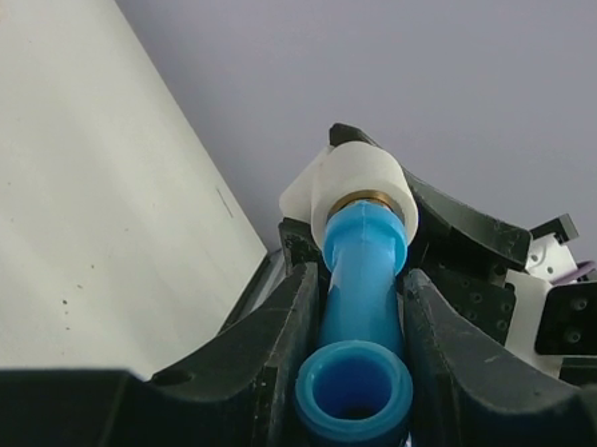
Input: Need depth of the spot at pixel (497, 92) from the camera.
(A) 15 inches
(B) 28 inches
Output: B
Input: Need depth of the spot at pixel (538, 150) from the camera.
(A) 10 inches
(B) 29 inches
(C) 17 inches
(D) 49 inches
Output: B
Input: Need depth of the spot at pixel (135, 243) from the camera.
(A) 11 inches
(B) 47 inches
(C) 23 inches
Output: C
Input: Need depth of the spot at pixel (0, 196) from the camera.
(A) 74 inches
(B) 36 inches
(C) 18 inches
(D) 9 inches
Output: C
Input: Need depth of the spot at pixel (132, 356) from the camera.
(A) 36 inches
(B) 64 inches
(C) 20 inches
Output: C
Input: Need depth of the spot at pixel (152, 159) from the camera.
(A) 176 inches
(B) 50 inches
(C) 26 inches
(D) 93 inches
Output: C
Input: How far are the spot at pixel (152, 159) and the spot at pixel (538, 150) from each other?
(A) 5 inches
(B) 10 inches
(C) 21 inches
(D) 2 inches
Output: C
